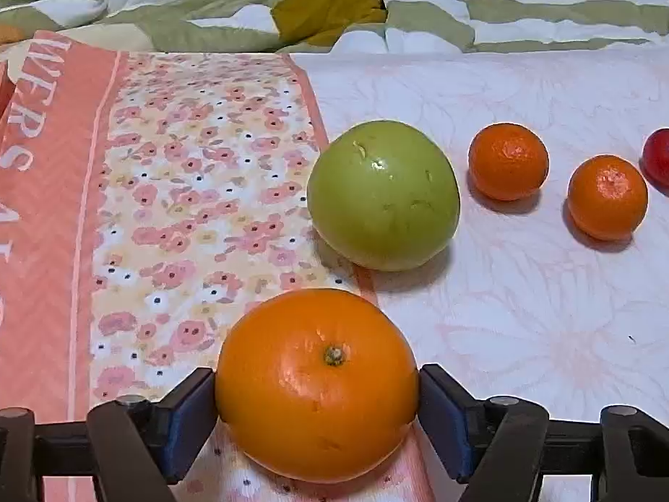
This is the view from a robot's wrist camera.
The depth at the green apple at <381, 191> is 17.8 centimeters.
The estimated width of the green apple at <381, 191> is 5.4 centimeters.
